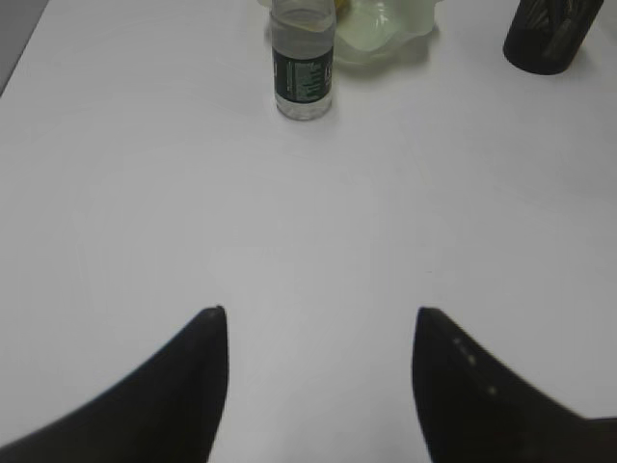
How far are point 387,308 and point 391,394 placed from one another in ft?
0.21

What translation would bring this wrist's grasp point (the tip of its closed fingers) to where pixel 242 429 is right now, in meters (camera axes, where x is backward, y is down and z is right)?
(-0.197, 0.111, -0.046)

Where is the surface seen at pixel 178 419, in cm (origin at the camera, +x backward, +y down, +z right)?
(-8.3, 3.6, -2.3)

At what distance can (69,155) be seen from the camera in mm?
458

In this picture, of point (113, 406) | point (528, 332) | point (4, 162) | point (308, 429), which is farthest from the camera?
point (4, 162)

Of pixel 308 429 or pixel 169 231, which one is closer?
pixel 308 429

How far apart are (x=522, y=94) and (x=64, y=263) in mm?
482

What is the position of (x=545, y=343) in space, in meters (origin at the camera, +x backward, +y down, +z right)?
(-0.355, 0.096, 0.176)

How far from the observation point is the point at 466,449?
0.08 m

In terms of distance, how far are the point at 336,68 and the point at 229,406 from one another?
0.38 meters

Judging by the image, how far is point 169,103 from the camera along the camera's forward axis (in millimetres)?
503

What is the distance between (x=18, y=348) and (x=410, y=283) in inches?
11.71

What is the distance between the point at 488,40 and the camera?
577mm

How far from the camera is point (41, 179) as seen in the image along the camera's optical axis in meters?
0.44

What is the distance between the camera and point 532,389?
0.266 ft

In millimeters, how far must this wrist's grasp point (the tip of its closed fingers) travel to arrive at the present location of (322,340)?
241

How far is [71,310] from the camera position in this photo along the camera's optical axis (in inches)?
14.38

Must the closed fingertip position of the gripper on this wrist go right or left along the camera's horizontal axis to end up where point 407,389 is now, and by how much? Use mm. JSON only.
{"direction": "right", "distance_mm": 67}

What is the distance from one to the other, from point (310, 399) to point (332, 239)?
0.13 metres

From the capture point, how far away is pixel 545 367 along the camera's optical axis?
13.59 inches

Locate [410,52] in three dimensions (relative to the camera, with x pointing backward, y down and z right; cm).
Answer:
(-56.1, -19.1, 12.0)

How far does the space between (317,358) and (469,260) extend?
0.498ft

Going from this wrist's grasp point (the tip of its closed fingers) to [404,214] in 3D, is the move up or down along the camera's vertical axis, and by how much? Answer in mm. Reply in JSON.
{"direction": "up", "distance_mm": 32}

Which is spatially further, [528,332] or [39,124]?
[39,124]

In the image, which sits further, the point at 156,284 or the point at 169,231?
the point at 169,231

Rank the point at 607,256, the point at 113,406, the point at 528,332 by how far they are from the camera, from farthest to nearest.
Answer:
the point at 607,256 → the point at 528,332 → the point at 113,406

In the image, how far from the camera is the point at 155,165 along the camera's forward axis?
0.45 m
